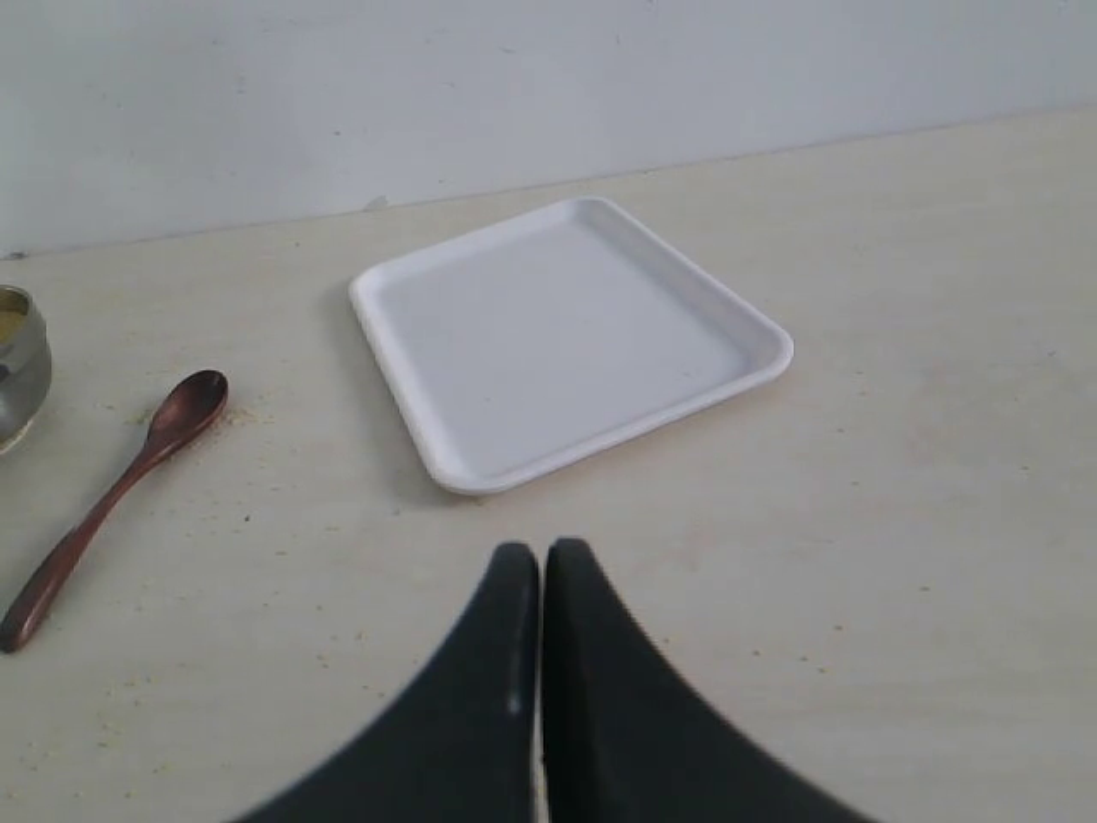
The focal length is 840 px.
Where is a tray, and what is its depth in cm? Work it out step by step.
Location: (545, 335)
Opposite edges: (395, 396), (701, 270)
Size in the image = √((701 − 395)² + (396 − 270)²) = 331 px
Actual size ≈ 19.5 cm
Depth = focal length × actual size / size in the image = 840 × 19.5 / 331 = 49.5 cm
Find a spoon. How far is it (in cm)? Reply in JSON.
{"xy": [192, 407], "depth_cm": 47.6}
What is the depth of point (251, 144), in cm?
66.4
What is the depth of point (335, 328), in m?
0.545
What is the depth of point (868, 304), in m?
0.464
